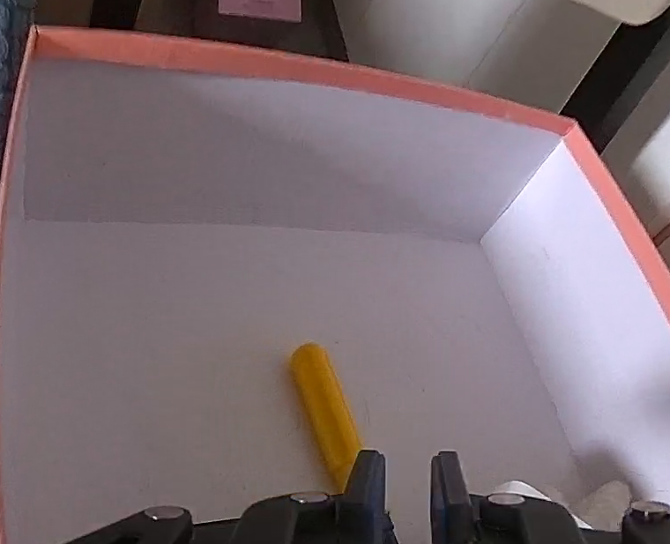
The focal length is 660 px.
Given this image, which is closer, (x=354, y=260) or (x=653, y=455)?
(x=653, y=455)

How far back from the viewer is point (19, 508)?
0.24 m

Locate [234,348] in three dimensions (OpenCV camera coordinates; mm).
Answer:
(-50, 37, 326)

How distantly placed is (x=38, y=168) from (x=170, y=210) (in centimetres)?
7.8

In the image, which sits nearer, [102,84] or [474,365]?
[102,84]

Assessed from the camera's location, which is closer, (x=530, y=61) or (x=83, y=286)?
(x=83, y=286)

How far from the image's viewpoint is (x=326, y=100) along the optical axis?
31.5cm

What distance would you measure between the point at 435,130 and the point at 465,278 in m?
0.11

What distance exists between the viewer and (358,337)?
14.14 inches

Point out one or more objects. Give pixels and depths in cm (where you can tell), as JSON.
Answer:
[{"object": "yellow-handled screwdriver", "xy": [325, 405], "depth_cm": 31.1}, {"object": "pink-rimmed white box", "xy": [12, 255]}]

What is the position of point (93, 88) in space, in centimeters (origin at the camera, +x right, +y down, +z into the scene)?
(-10.5, -7.9, 26.5)

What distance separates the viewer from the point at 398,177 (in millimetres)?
373

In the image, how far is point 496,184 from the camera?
0.40 meters

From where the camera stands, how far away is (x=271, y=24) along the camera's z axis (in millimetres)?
1039

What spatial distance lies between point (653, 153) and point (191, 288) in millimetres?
344

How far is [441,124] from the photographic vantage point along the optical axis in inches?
13.68

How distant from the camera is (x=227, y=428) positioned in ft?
0.98

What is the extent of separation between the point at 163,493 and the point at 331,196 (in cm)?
18.7
